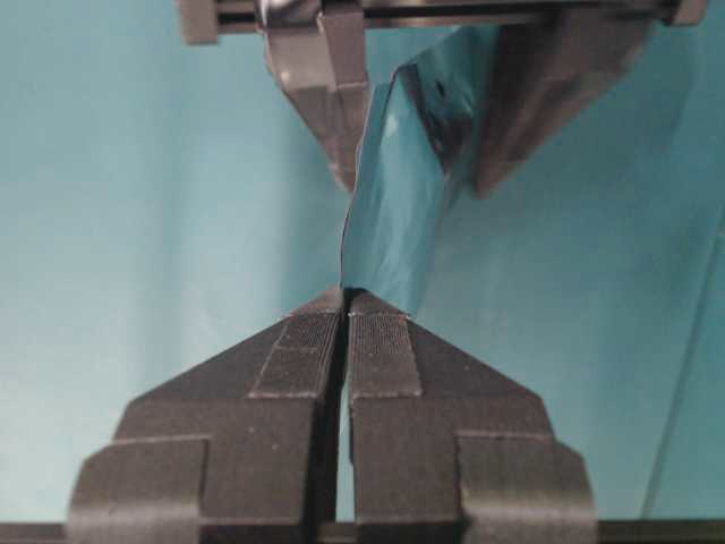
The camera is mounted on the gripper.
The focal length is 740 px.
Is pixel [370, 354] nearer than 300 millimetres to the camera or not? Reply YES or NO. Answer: YES
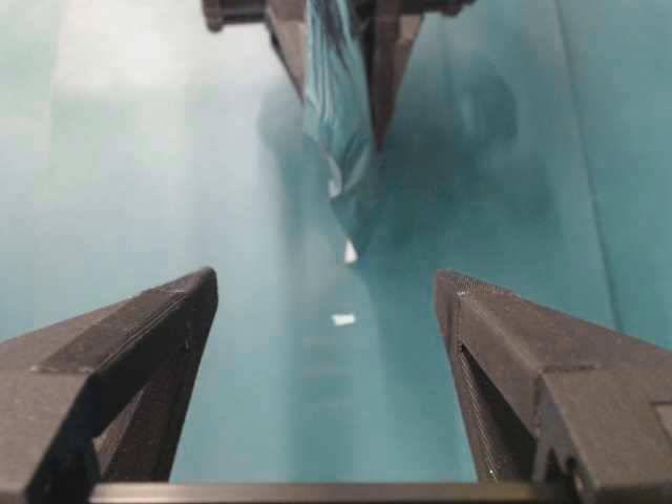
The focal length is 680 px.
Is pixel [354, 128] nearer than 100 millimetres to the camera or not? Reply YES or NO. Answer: NO
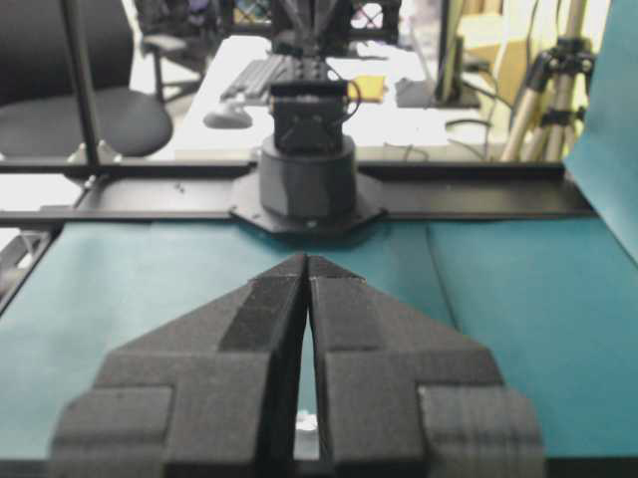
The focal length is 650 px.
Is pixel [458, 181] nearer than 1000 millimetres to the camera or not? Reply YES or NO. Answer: YES
